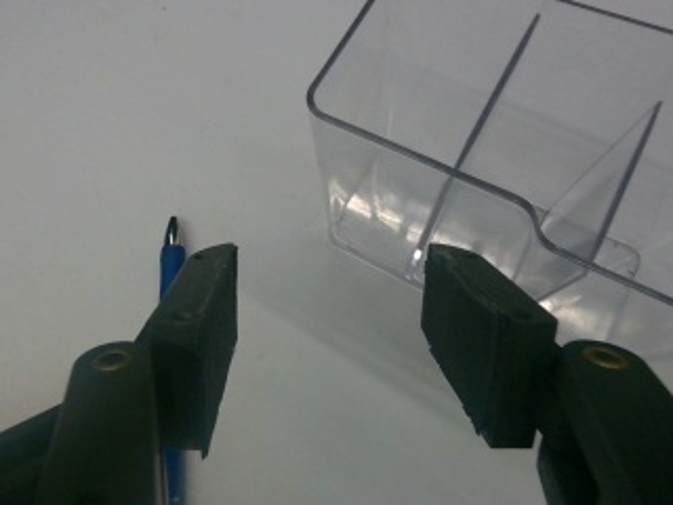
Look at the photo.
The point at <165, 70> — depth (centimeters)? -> 25.5 centimeters
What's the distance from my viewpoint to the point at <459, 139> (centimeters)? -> 23.1 centimeters
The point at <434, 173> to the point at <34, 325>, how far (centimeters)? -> 20.2 centimeters
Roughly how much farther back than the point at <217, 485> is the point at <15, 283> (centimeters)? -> 3.1 centimeters
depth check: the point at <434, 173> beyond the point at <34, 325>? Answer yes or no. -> no
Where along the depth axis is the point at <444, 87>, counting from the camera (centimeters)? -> 24.1 centimeters
